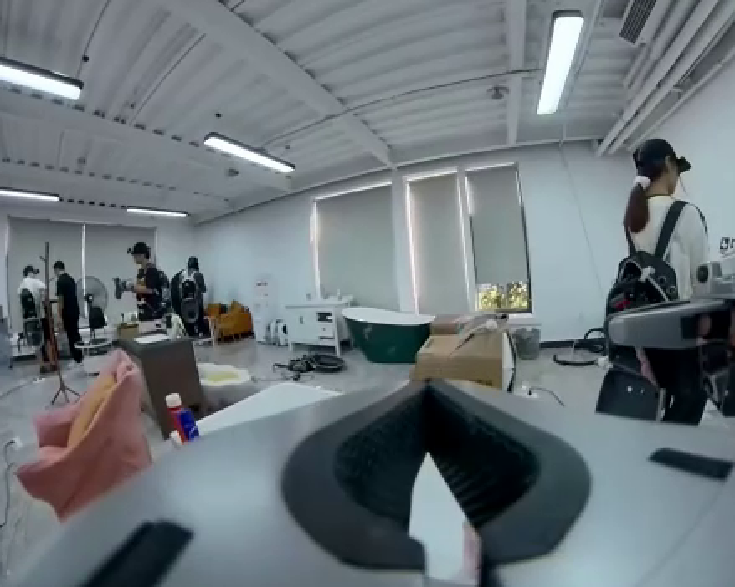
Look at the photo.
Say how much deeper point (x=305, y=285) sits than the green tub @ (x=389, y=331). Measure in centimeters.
156
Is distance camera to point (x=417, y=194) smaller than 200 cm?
no
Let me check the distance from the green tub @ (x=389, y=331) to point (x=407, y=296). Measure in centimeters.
84
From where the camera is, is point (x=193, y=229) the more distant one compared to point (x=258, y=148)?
yes
